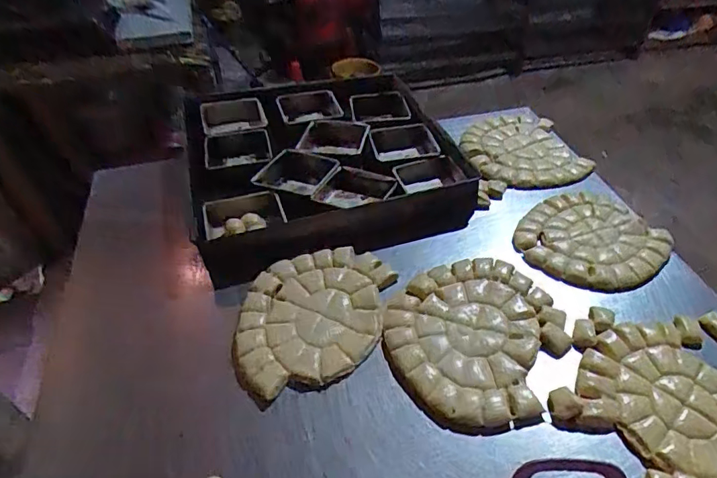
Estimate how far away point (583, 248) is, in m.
0.783
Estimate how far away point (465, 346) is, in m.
0.646
